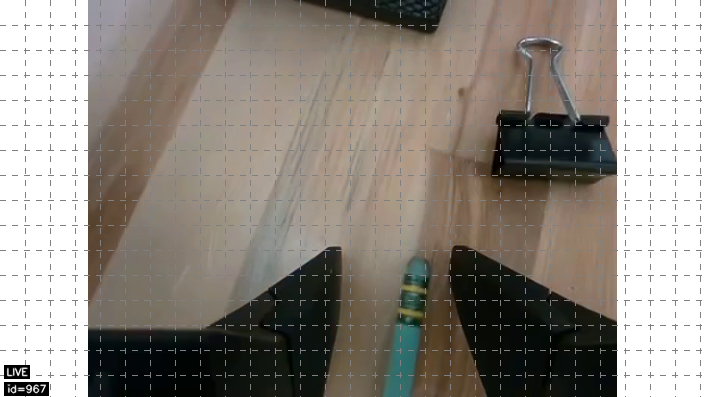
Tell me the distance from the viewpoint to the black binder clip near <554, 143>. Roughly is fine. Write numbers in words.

eleven centimetres

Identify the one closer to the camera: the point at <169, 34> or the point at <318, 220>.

the point at <318, 220>

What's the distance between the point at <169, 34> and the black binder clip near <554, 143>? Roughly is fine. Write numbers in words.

fifteen centimetres

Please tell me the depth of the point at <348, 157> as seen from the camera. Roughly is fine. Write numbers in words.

twelve centimetres

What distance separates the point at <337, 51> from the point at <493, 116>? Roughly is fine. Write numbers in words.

six centimetres

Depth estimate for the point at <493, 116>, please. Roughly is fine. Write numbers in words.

twelve centimetres

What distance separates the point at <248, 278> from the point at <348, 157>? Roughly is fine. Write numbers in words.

five centimetres

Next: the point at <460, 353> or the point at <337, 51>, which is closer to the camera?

the point at <460, 353>

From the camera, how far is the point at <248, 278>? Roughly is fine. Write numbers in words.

twelve centimetres

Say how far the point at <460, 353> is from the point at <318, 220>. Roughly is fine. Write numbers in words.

six centimetres

